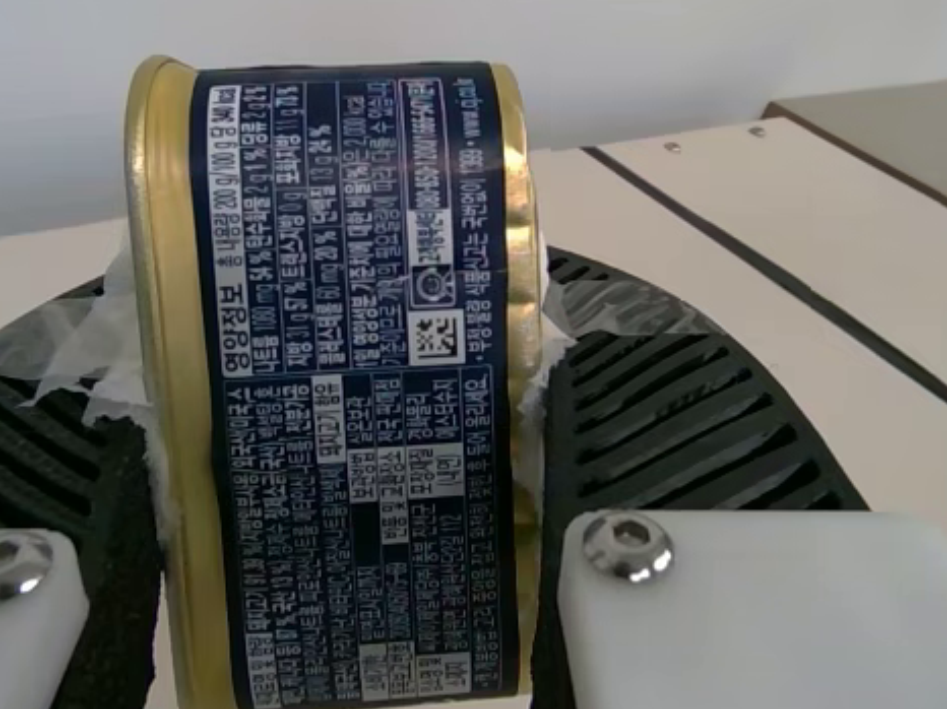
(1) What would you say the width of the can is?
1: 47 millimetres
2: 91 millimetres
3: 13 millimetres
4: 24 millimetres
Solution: 1
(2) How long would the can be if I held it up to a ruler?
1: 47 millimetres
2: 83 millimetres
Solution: 2
